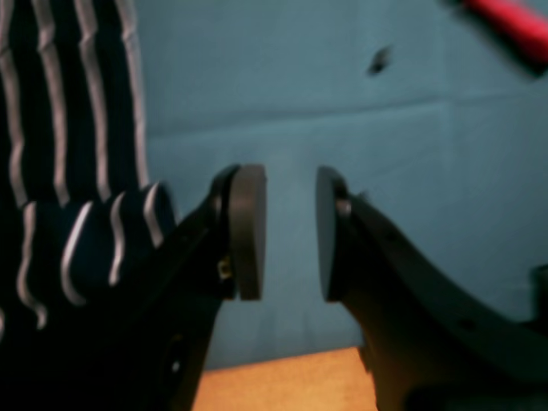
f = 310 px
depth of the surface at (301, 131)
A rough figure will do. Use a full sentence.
The z-distance from the camera to the surface at (301, 131) is 22 centimetres.
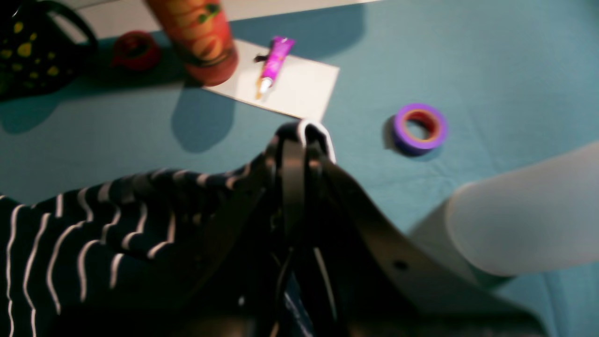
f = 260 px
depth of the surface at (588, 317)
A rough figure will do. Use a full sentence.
The z-distance from the camera to the surface at (588, 317) is 20 centimetres.
